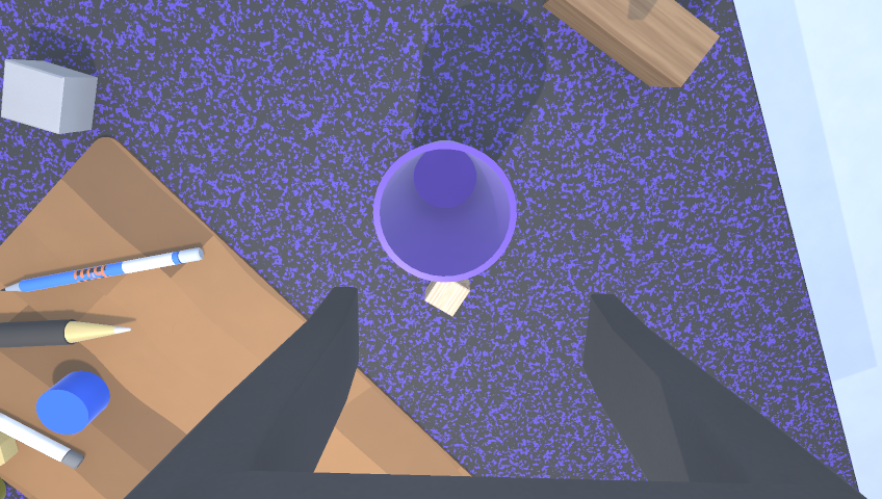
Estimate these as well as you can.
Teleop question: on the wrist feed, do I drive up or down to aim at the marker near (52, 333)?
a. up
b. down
b
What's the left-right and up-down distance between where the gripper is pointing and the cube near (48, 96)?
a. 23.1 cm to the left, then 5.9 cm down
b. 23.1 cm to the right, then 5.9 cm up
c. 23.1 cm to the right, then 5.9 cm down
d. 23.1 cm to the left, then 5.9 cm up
d
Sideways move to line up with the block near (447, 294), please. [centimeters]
0.6 cm to the left.
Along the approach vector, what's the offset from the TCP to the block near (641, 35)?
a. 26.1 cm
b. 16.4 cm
b
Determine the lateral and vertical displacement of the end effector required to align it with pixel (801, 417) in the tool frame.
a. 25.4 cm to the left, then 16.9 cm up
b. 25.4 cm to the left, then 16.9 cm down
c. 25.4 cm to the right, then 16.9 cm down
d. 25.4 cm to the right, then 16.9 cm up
c
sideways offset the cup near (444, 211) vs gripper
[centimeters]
0.8 cm to the left.
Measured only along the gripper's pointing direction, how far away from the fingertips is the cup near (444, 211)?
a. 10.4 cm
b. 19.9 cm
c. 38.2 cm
b
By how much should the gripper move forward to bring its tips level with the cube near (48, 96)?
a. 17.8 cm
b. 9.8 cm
a
